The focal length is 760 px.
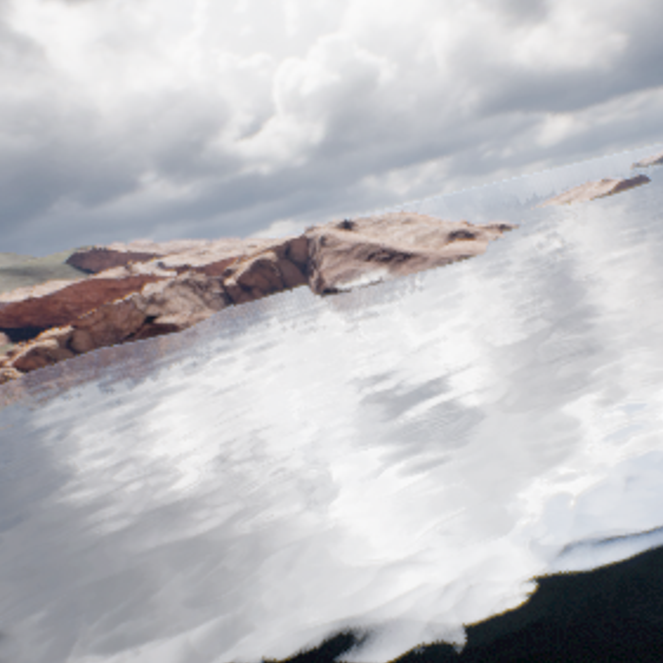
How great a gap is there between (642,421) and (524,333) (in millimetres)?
27642

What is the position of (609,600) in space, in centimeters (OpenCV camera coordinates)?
(998, 964, 2561)

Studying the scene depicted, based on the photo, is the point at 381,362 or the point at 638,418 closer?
the point at 638,418

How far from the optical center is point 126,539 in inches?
1723

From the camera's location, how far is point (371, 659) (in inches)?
1023

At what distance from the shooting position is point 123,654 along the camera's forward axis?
101 ft

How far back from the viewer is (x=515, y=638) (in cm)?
2493

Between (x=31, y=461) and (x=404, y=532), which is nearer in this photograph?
(x=404, y=532)

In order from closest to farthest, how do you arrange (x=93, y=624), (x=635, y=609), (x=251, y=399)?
(x=635, y=609) < (x=93, y=624) < (x=251, y=399)

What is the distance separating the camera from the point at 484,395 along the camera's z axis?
53.3m

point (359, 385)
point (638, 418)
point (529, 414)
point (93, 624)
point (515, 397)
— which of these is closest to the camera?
point (93, 624)

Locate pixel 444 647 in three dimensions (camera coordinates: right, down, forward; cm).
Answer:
(401, 1120, 2549)

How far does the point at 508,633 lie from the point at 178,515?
25.3 m

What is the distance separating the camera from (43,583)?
133 feet

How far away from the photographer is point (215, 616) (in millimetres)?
31877

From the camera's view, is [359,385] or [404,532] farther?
[359,385]

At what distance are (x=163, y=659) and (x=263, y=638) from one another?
415 cm

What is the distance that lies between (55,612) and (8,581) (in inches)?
277

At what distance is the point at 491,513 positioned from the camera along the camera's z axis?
34784 mm

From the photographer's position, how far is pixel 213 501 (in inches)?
1819

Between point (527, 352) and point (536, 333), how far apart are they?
236 inches

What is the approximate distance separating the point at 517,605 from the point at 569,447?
15.2 metres

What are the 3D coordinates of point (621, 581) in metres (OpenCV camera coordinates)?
(10.76, 9.27, 26.53)
